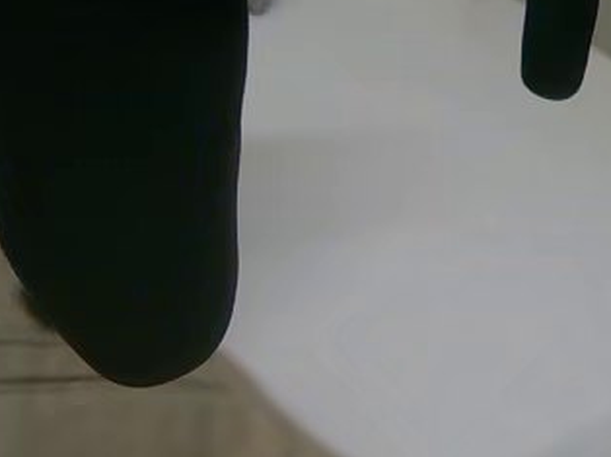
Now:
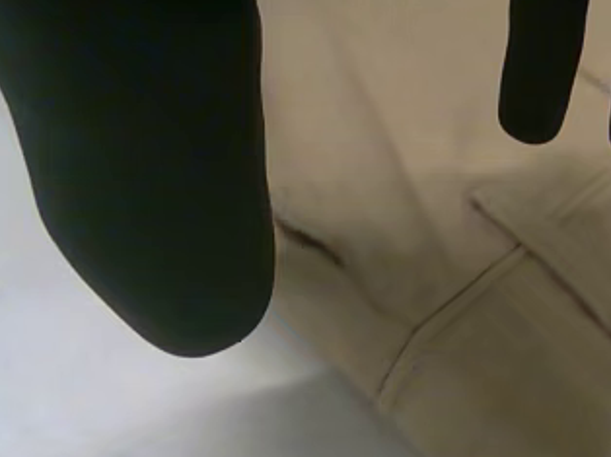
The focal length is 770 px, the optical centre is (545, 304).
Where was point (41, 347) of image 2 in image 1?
out of view
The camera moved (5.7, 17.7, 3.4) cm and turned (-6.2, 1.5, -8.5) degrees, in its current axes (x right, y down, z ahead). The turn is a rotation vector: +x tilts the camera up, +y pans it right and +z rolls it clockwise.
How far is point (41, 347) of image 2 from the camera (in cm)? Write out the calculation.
In image 1: out of view, so can't triangulate
Depth by eye: about 13.4 cm
